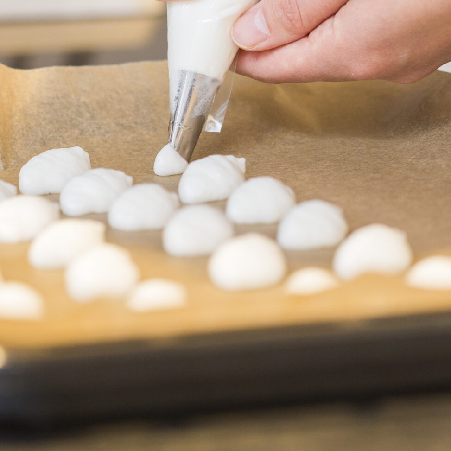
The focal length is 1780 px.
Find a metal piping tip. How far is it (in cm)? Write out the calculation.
Location: (190, 111)
Edge pixels: (180, 155), (200, 73)
Size in pixels = √((200 - 180)² + (155 - 73)²) = 84 px
Real size ≈ 3.8 cm
Depth = focal length · real size / size in pixels = 1780 · 3.8 / 84 = 80.5 cm
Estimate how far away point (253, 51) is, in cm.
81.7
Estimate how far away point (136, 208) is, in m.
0.705
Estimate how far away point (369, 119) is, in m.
0.851
